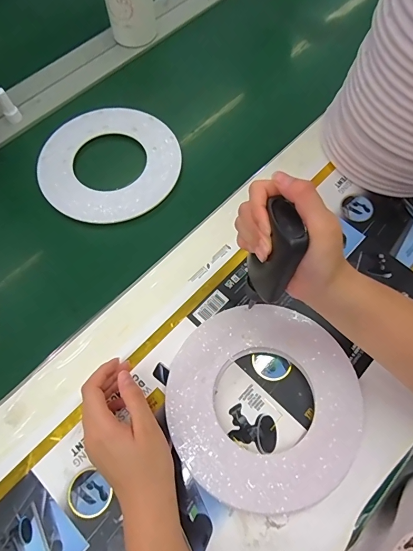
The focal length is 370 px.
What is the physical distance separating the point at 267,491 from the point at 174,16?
29.26 inches

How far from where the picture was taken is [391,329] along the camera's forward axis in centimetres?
31.1

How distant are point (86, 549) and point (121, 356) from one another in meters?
0.177

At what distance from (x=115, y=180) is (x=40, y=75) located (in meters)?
0.240

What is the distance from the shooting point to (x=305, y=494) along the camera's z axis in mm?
339

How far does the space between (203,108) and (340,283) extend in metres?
0.462

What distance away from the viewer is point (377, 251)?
456mm

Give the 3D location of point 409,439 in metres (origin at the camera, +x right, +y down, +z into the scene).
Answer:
(0.208, 0.169, 0.377)

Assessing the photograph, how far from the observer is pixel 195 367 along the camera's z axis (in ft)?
1.253

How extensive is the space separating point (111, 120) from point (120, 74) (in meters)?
0.105

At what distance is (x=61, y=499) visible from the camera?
353 millimetres

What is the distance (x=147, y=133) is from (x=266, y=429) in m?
0.422

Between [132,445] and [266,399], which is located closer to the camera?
[132,445]

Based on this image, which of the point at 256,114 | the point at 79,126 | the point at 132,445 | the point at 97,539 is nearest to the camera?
the point at 132,445

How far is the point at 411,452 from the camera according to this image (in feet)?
1.229

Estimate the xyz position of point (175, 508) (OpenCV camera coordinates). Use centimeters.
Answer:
(-2.7, 20.3, 31.9)

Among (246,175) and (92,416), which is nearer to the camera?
(92,416)

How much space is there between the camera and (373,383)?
1.314 feet

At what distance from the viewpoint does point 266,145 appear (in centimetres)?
62.6

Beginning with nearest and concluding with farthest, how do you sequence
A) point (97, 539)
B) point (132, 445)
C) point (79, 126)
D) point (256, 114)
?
point (132, 445)
point (97, 539)
point (79, 126)
point (256, 114)

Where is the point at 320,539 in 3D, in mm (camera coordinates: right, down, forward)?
(105, 245, 341)

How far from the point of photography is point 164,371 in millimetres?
402

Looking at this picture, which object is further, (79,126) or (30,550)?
(79,126)
